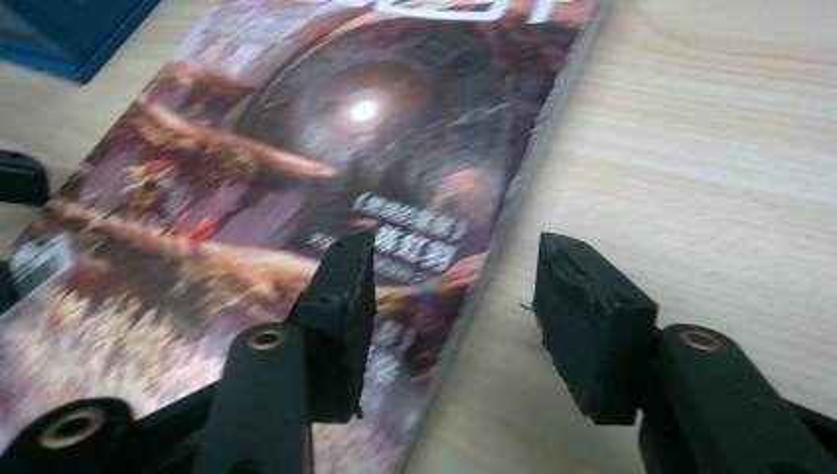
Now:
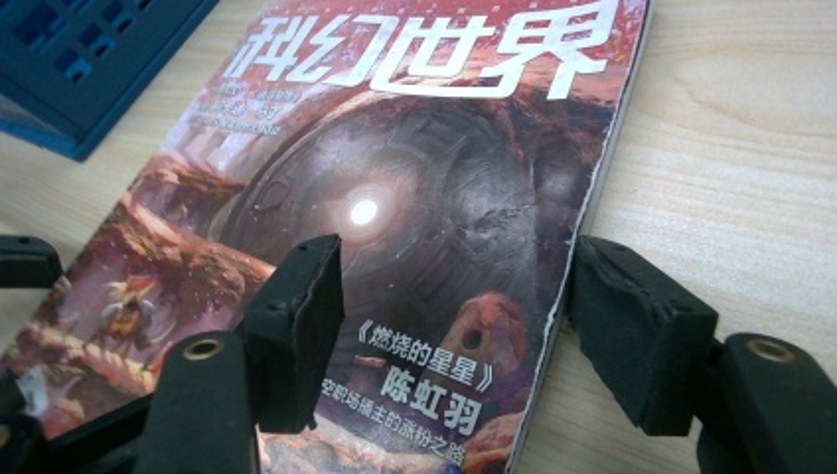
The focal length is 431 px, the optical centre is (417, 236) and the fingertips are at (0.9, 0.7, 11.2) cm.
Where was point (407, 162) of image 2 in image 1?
[405, 71]
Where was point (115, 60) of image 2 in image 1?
out of view
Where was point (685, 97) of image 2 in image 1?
[644, 26]
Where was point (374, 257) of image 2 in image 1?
[371, 145]
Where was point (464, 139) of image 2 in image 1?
[456, 53]
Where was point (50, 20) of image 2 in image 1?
out of view
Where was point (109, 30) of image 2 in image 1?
out of view
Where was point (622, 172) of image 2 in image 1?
[586, 85]
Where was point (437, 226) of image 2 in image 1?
[427, 121]
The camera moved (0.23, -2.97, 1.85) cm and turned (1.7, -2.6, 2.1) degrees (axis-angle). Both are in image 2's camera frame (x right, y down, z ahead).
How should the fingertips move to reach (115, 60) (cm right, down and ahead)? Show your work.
Match in image 1: out of view, so can't triangulate
Estimated depth: about 22.1 cm
Right of the camera: about -15.7 cm
Down from the camera: about -9.2 cm
Offset = (right, down, depth) - fingertips = (-15.7, -9.2, 22.1) - (0.9, 0.7, 11.2) = (-16.6, -9.9, 10.9) cm
Between the fingers? no
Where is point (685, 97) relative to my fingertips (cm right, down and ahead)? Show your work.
Match in image 1: (644, 26)
Lens distortion: small
Corrected for the turn = (644, 26) rotated by (-1.7, 2.6, -2.1) degrees = (658, 28)
Shift in y = 28 - 97 = -69 px
Pixels from centre = 28 - 236 = -208 px
Depth = (focal length * move down - pixels from centre * move ahead) / shift = (431 * (-2.97) - (-208) * 1.85) / (-69) = (-1280.07 - (-384.8)) / (-69) = -895.27 / (-69) = 13.0 cm
Right of the camera = (x - centre x) * depth / focal length = (685 - 417) * 13.0 / 431 = 8.1 cm
Down from the camera = (y - centre y) * depth / focal length = (97 - 236) * 13.0 / 431 = -4.2 cm
Offset = (right, down, depth) - fingertips = (8.1, -4.2, 13.0) - (0.9, 0.7, 11.2) = (7.2, -4.9, 1.8) cm
Between the fingers? no
